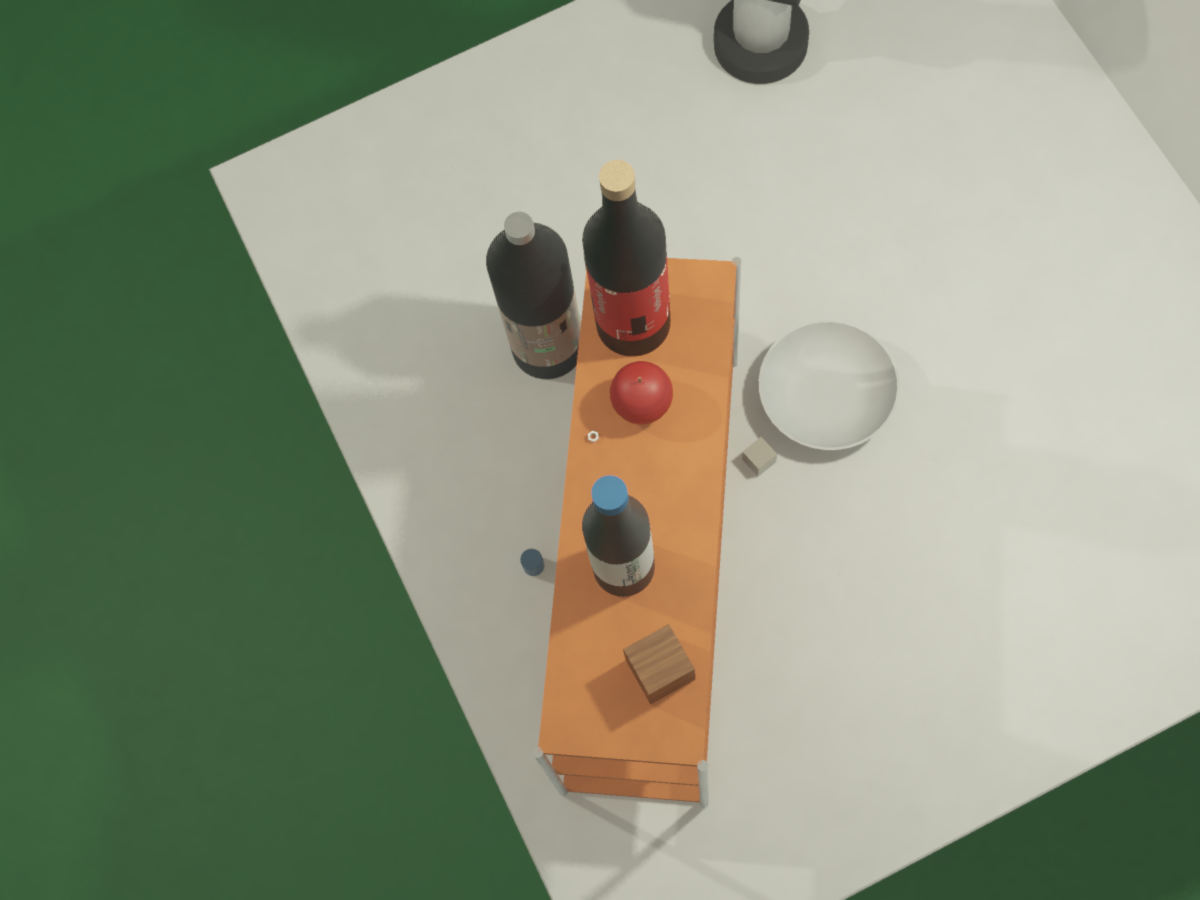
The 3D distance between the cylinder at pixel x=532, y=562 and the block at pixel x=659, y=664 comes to 0.37 m.
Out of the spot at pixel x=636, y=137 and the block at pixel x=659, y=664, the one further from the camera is the spot at pixel x=636, y=137.
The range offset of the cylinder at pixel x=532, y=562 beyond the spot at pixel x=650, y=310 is 0.28 m.
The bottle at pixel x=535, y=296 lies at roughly 1.69 m from the camera.
